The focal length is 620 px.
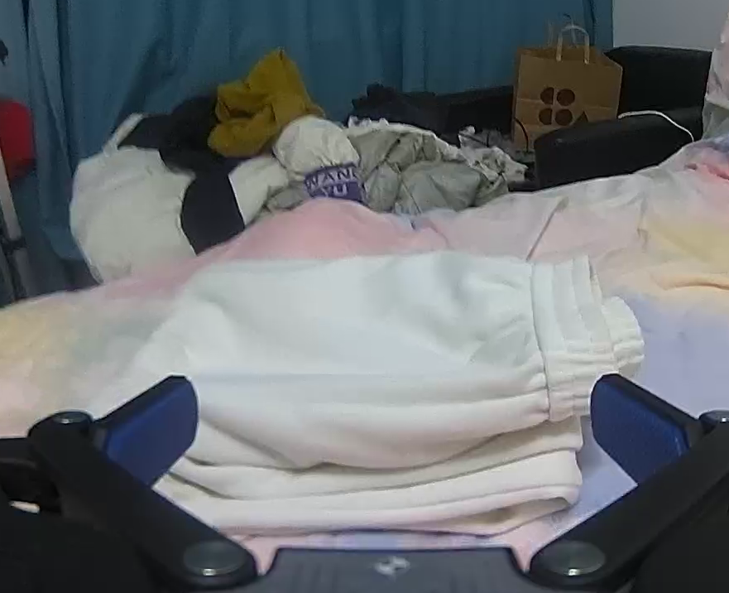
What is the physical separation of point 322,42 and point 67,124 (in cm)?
74.6

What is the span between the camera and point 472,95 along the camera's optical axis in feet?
5.748

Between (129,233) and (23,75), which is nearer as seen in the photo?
(129,233)

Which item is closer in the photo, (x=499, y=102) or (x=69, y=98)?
(x=69, y=98)

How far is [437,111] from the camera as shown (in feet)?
5.260

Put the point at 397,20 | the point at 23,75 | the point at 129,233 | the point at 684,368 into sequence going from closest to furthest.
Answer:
the point at 684,368 → the point at 129,233 → the point at 23,75 → the point at 397,20

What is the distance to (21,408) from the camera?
0.465 m

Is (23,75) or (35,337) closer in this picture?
(35,337)

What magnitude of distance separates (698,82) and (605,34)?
592mm

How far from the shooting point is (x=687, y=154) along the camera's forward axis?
90.4 centimetres

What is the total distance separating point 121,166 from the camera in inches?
51.24

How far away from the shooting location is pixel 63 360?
1.717 ft

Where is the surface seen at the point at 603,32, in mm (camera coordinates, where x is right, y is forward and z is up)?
(816, 1850, 893)

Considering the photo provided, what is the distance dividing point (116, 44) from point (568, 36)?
4.031 ft

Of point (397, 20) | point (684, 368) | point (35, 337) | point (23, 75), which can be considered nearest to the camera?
point (684, 368)

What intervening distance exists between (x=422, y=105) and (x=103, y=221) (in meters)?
0.845

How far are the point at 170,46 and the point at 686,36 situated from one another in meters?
1.527

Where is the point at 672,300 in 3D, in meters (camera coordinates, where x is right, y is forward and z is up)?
(0.283, 0.518, -0.008)

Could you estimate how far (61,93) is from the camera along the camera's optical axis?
4.743ft

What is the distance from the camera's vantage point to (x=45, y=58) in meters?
1.381

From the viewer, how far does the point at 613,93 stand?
4.979 feet

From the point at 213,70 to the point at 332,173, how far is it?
2.064 feet

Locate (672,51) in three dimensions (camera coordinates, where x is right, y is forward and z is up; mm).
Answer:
(876, 1492, 684)
